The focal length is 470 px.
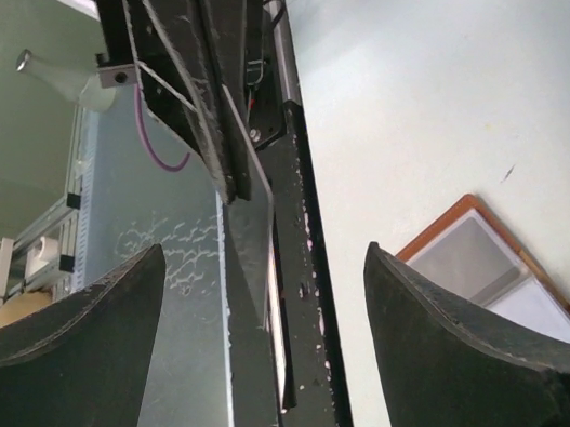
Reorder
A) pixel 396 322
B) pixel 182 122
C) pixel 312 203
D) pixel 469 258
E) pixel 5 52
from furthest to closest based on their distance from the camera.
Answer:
1. pixel 5 52
2. pixel 312 203
3. pixel 469 258
4. pixel 182 122
5. pixel 396 322

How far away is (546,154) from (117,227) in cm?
59.4

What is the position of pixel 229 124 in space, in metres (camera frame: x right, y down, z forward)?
(-0.021, -0.033, 0.173)

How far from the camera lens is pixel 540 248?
314mm

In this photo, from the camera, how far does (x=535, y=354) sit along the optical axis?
7.2 centimetres

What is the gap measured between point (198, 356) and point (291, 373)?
13.2 centimetres

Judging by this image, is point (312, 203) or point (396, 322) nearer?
point (396, 322)

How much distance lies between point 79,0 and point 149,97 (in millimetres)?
292

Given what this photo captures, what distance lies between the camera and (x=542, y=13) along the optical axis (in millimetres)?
354

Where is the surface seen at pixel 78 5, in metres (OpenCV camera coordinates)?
(-0.198, -0.199, 0.432)

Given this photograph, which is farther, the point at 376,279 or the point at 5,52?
the point at 5,52

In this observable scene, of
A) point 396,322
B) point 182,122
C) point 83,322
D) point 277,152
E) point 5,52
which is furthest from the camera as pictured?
point 5,52

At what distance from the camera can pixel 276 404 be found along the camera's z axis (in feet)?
1.376

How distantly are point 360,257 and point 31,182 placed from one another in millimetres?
1576

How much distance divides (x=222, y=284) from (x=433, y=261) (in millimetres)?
246

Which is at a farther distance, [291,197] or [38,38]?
[38,38]

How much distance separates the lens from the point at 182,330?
21.22 inches

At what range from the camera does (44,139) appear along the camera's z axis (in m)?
1.517

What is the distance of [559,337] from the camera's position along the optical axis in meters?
0.276

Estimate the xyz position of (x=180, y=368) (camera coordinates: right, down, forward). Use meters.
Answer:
(-0.118, 0.174, 0.523)

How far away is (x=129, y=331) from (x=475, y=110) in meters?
0.340

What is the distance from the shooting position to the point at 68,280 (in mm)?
786

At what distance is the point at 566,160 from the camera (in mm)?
317
